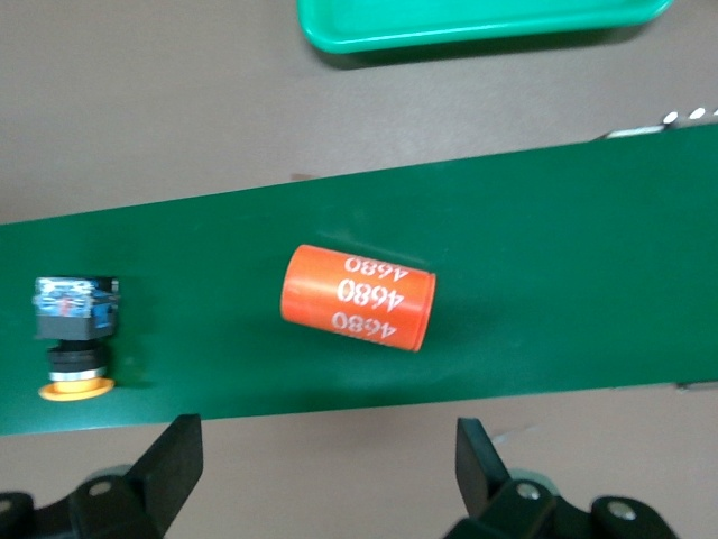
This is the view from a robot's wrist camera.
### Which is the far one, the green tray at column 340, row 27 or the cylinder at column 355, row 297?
The green tray.

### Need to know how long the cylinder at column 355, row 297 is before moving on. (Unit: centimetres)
Approximately 7.1 cm.

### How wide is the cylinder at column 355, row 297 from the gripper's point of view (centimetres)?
Approximately 4.0 cm.

